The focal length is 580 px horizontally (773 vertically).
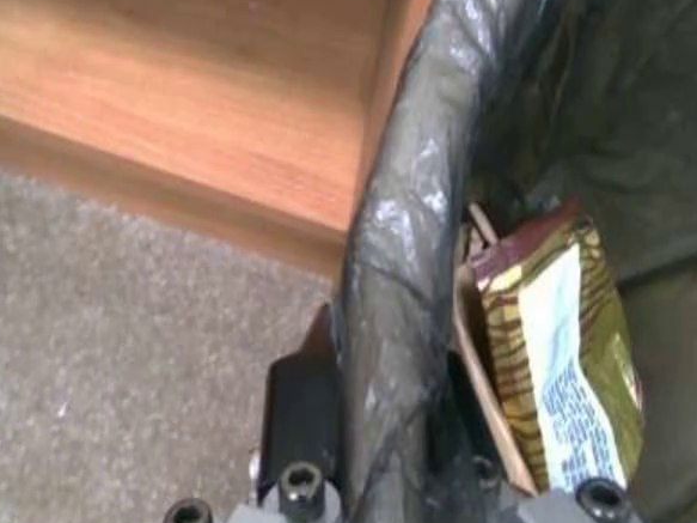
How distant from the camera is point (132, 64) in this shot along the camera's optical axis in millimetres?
390

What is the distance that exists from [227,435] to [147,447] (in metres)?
0.050

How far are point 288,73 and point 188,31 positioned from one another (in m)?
0.074

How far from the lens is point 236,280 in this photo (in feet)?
1.340

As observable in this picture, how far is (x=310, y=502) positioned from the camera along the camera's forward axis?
0.098 metres

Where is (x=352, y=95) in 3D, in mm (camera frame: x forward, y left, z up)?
(425, -2, 88)

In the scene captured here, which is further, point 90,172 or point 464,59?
point 90,172

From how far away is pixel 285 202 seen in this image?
1.240ft

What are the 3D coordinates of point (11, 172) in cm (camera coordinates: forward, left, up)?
(40.1, 23.9, 4.7)

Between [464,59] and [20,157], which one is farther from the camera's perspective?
[20,157]

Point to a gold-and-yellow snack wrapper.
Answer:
[568, 352]

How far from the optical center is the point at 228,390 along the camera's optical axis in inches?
14.78

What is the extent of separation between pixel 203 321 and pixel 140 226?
72 millimetres

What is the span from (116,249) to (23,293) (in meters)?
0.064

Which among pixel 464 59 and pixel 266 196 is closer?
pixel 464 59

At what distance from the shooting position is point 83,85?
0.375 metres

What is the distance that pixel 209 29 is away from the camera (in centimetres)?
41.8

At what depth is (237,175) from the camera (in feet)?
1.236
